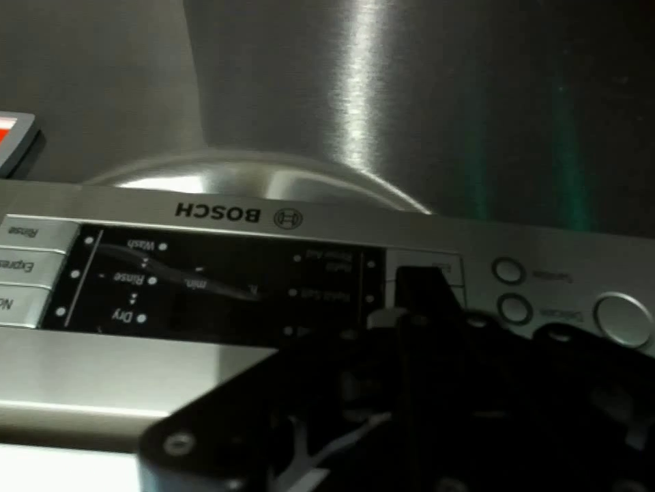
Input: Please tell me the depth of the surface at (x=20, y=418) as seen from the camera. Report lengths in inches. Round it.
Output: 6in.
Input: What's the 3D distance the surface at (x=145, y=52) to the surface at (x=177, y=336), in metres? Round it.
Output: 0.22m.
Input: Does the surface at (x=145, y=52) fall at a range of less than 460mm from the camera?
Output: Yes.
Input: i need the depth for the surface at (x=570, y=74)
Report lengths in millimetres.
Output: 331mm.
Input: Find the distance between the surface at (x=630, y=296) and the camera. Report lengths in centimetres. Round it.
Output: 19cm.
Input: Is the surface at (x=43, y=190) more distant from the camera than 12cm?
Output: Yes.
